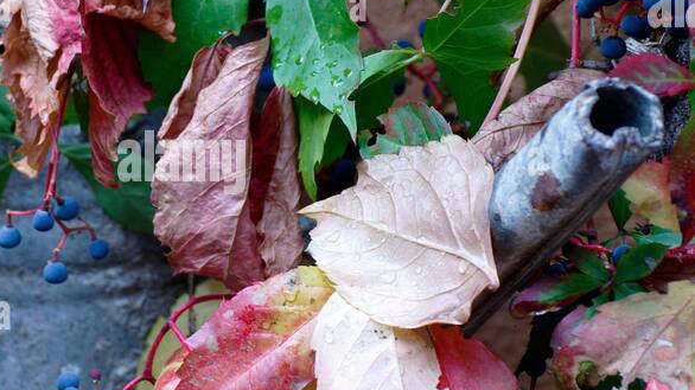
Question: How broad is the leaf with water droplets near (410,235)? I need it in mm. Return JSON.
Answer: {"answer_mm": 53}

